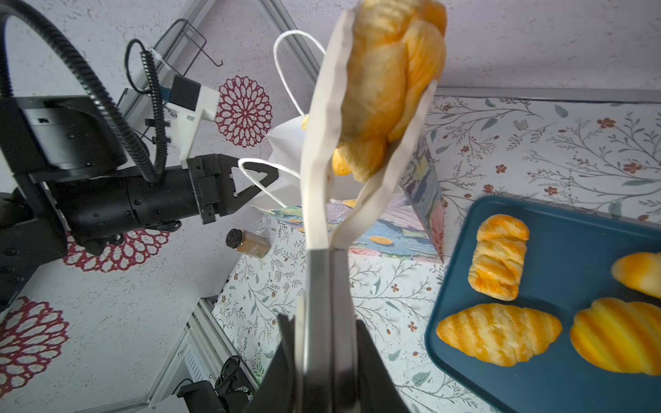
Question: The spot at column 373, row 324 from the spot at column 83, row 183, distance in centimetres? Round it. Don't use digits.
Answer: Forty-three centimetres.

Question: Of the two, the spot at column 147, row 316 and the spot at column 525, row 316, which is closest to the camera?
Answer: The spot at column 525, row 316.

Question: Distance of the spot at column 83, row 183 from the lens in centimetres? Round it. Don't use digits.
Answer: Twenty-one centimetres.

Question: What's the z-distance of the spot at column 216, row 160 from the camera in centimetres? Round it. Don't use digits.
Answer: Twenty-five centimetres.

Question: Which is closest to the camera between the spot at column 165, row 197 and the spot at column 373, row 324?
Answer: The spot at column 165, row 197.

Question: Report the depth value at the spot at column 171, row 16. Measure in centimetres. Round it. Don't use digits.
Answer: Forty-six centimetres.

